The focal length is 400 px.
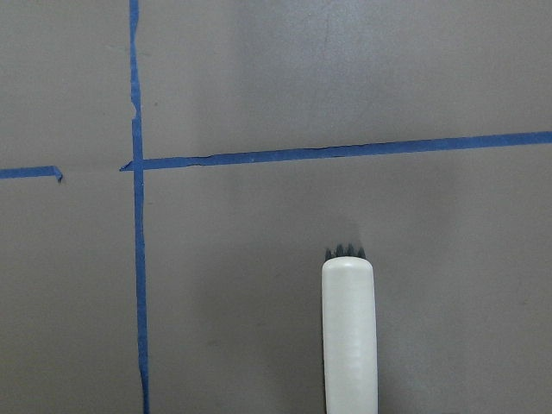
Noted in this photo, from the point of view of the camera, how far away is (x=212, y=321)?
37.4cm

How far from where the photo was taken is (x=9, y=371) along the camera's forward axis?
403mm

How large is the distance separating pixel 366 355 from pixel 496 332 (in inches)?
4.95

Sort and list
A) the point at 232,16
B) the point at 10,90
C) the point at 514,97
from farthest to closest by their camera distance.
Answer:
1. the point at 10,90
2. the point at 232,16
3. the point at 514,97

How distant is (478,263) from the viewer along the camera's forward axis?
0.342 metres

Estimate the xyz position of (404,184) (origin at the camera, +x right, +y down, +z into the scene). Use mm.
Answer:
(113, -19, 351)

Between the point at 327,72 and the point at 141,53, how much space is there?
0.598 feet

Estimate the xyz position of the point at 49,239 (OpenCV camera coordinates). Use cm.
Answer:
(-22.8, 3.4, 40.0)

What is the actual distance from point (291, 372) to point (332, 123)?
22.9 cm

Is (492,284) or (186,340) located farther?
(186,340)

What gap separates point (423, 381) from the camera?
1.137 feet

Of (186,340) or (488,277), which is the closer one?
(488,277)

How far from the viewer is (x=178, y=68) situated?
383mm

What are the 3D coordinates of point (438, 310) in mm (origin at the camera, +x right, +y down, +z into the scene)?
(140, 91, 346)

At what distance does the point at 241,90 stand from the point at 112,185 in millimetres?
156

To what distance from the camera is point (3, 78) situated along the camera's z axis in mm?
409

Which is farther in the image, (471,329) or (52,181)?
(52,181)

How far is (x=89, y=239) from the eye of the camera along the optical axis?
394 millimetres

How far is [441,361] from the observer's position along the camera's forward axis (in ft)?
1.131

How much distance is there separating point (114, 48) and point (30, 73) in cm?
9.4

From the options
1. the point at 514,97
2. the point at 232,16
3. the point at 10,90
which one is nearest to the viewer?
the point at 514,97

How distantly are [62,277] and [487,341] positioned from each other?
0.400m

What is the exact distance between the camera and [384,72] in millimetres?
355
